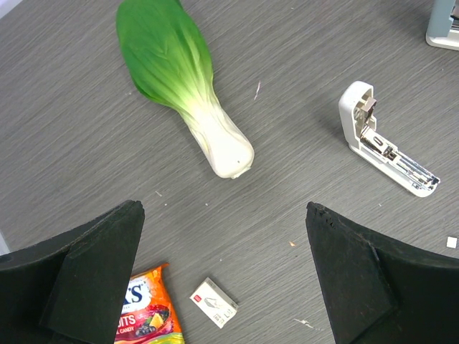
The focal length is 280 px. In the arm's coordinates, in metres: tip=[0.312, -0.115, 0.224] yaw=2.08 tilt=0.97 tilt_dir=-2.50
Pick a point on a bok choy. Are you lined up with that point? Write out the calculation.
Bok choy: pixel (165, 50)
Where the gripper would land if lowered straight down: (256, 200)
Error right in the picture ≈ -0.094 m
Error up in the picture ≈ 0.167 m
Picture right, in the arm's axes = (cos(yaw), sin(yaw)) = (cos(2.08), sin(2.08)) = (-0.487, 0.873)
Picture up, in the arm's axes = (-sin(yaw), cos(yaw)) = (-0.873, -0.487)
Move = error right × picture right + error up × picture up = -0.094 × (-0.487, 0.873) + 0.167 × (-0.873, -0.487) = (-0.100, -0.163) m
New position = tip + move = (0.312, -0.115) + (-0.100, -0.163) = (0.212, -0.278) m
Distance to move = √((-0.100)² + (-0.163)²) = 0.191 m
Lined up (within 0.02 m)? 0.191 ≥ 0.02, so no
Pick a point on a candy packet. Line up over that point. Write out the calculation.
Candy packet: pixel (148, 322)
Where the gripper would land if lowered straight down: (256, 200)
Error right in the picture ≈ -0.130 m
Error up in the picture ≈ -0.149 m
Picture right, in the arm's axes = (cos(yaw), sin(yaw)) = (cos(2.08), sin(2.08)) = (-0.487, 0.873)
Picture up, in the arm's axes = (-sin(yaw), cos(yaw)) = (-0.873, -0.487)
Move = error right × picture right + error up × picture up = -0.130 × (-0.487, 0.873) + (-0.149) × (-0.873, -0.487) = (0.193, -0.041) m
New position = tip + move = (0.312, -0.115) + (0.193, -0.041) = (0.505, -0.156) m
Distance to move = √(0.193² + (-0.041)²) = 0.197 m
Lined up already (within 0.02 m)? 0.197 ≥ 0.02, so no
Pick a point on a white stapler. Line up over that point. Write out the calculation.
White stapler: pixel (357, 103)
Where the gripper would land if lowered straight down: (256, 200)
Error right in the picture ≈ 0.094 m
Error up in the picture ≈ 0.083 m
Picture right, in the arm's axes = (cos(yaw), sin(yaw)) = (cos(2.08), sin(2.08)) = (-0.487, 0.873)
Picture up, in the arm's axes = (-sin(yaw), cos(yaw)) = (-0.873, -0.487)
Move = error right × picture right + error up × picture up = 0.094 × (-0.487, 0.873) + 0.083 × (-0.873, -0.487) = (-0.118, 0.042) m
New position = tip + move = (0.312, -0.115) + (-0.118, 0.042) = (0.194, -0.073) m
Distance to move = √((-0.118)² + 0.042²) = 0.125 m
Lined up already (within 0.02 m)? 0.125 ≥ 0.02, so no
